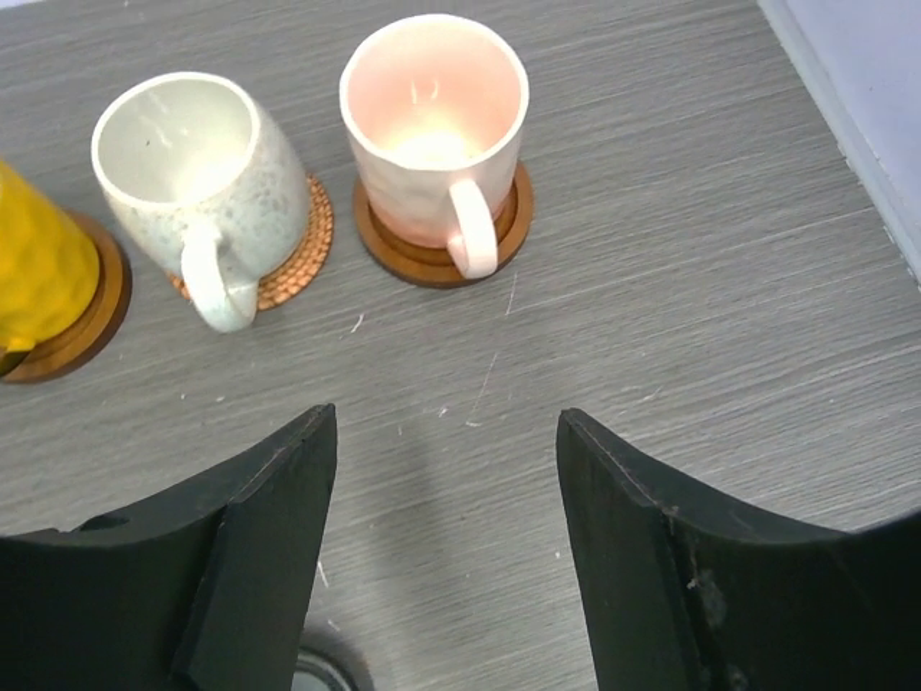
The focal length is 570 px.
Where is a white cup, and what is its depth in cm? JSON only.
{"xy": [199, 173], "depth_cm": 30.6}
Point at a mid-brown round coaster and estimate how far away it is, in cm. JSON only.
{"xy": [423, 267], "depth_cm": 32.7}
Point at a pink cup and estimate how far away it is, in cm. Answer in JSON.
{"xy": [433, 87], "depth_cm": 28.5}
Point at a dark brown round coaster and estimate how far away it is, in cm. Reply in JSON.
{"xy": [72, 349], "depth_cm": 31.6}
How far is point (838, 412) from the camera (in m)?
0.312
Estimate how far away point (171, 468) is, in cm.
30.7
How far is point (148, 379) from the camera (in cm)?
32.2
